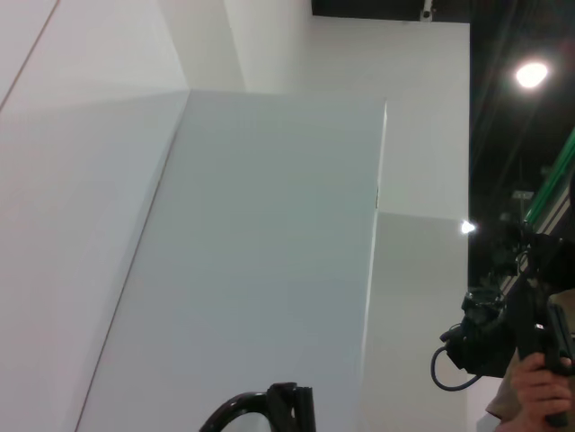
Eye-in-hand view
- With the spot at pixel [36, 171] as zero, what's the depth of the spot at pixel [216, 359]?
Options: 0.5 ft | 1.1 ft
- 0.5 ft
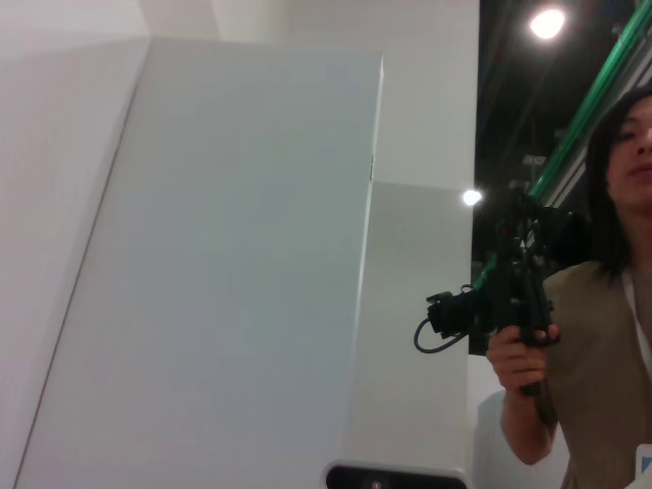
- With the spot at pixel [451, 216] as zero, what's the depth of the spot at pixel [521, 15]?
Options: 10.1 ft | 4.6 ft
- 4.6 ft
